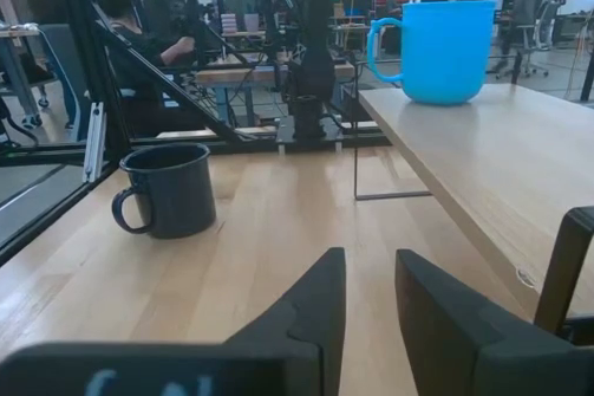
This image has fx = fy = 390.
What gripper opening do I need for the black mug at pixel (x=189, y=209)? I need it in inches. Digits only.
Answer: 3.8
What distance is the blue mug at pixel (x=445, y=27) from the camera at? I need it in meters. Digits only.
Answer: 0.353
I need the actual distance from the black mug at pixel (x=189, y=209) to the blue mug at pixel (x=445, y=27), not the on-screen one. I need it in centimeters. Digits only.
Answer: 33.6
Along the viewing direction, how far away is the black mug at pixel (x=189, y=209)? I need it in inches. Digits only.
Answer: 17.9
